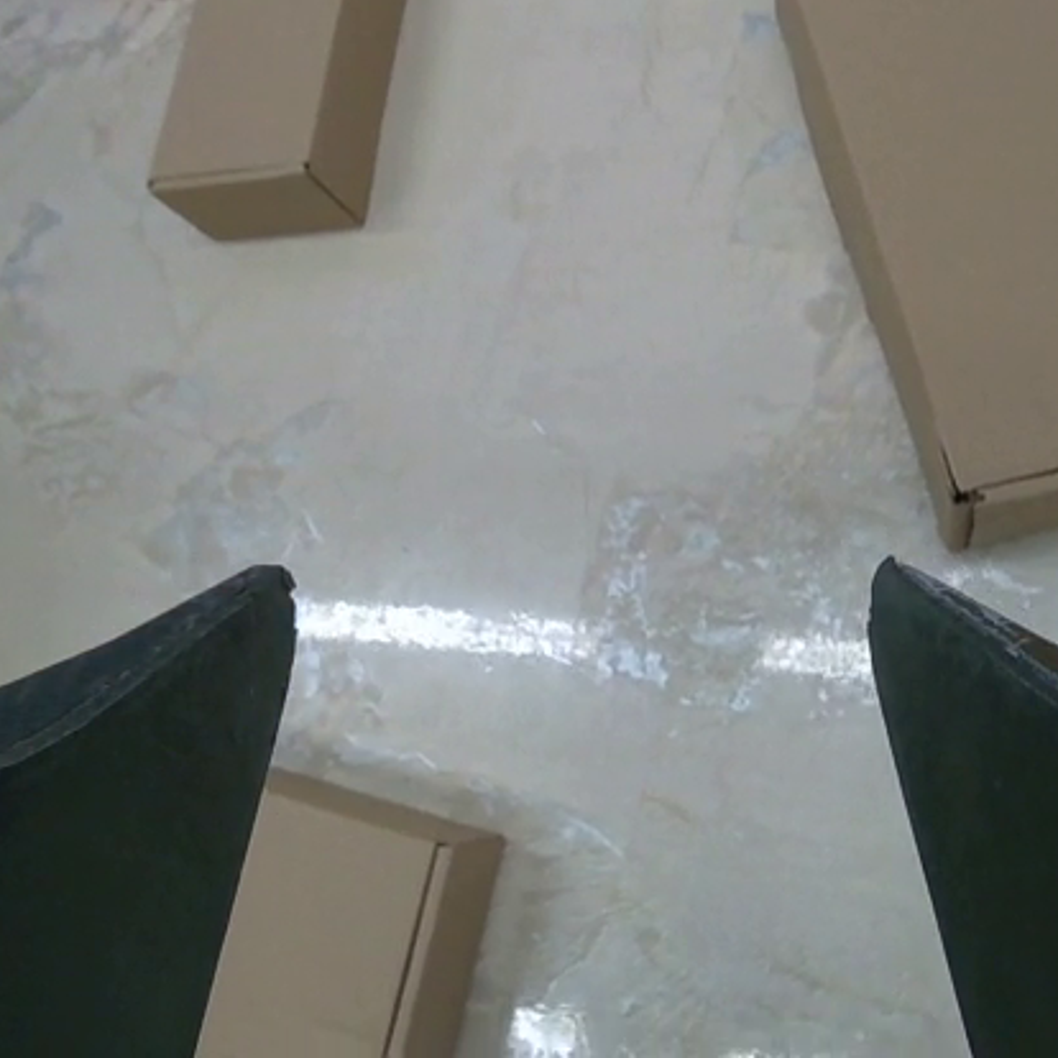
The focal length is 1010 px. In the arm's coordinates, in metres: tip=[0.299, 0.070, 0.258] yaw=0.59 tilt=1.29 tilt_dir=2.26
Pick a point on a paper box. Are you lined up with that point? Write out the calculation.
Paper box: at (267, 149)
Going straight down, the gripper lands at: (798, 754)
Gap right in the picture ≈ -0.211 m
Gap up in the picture ≈ 0.271 m
Picture right, in the arm's axes = (cos(yaw), sin(yaw)) = (cos(0.59), sin(0.59)) = (0.831, 0.556)
Picture up, in the arm's axes = (-sin(yaw), cos(yaw)) = (-0.556, 0.831)
Move = gap right · picture right + gap up · picture up = -0.211 · (0.831, 0.556) + 0.271 · (-0.556, 0.831) = (-0.326, 0.108) m
Target = tip + move = (0.299, 0.070) + (-0.326, 0.108) = (-0.027, 0.178) m
Distance to move = √((-0.326)² + 0.108²) = 0.343 m
Lined up (within 0.02 m)? 0.343 ≥ 0.02, so no
